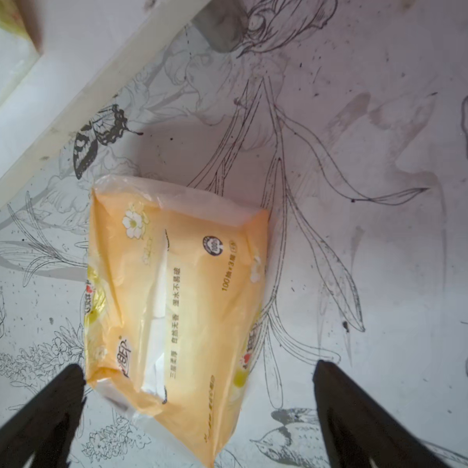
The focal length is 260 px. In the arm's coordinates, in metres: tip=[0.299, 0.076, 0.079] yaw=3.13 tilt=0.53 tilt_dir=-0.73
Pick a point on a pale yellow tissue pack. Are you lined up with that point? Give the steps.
Pale yellow tissue pack: pixel (176, 283)
Going straight down, the gripper lands at: (230, 333)
Offset right in the image ~ -0.031 m
Offset up in the image ~ 0.018 m
Image right, in the arm's axes = (cos(yaw), sin(yaw)) = (cos(3.13), sin(3.13)) = (-1.000, 0.012)
Image up, in the arm's axes = (-sin(yaw), cos(yaw)) = (-0.012, -1.000)
Move = offset right * image right + offset up * image up = -0.031 * (-1.000, 0.012) + 0.018 * (-0.012, -1.000) = (0.031, -0.018) m
Target = tip + move = (0.299, 0.076) + (0.031, -0.018) = (0.330, 0.058) m
Length of the move = sqrt(0.031**2 + (-0.018)**2) = 0.036 m
Lined up (within 0.02 m)? 0.036 >= 0.02, so no
